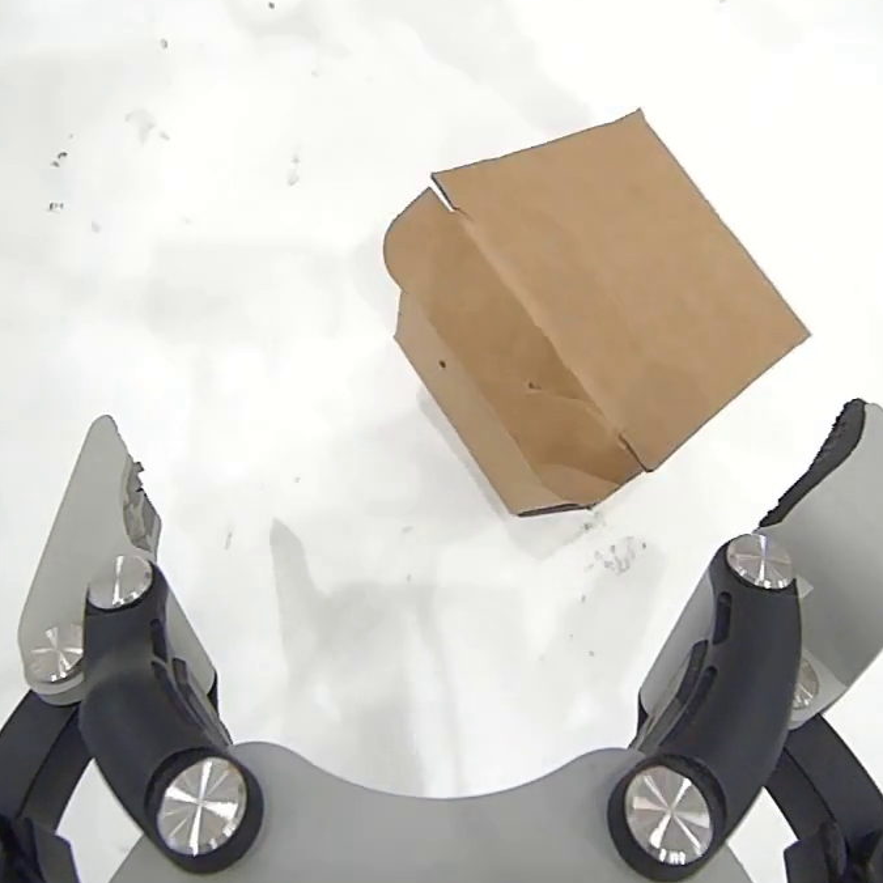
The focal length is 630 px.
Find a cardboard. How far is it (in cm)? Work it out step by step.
Pixel: (584, 310)
Edges: (465, 166), (678, 447)
Apparent size = sqrt((678 - 465)^2 + (447 - 166)^2) = 353 px
Actual size: about 8.3 cm
Depth = focal length * actual size / apparent size = 630 * 8.3 / 353 = 14.8 cm
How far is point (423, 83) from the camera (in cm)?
26.7
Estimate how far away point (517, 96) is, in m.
0.27
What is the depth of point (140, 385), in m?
0.23
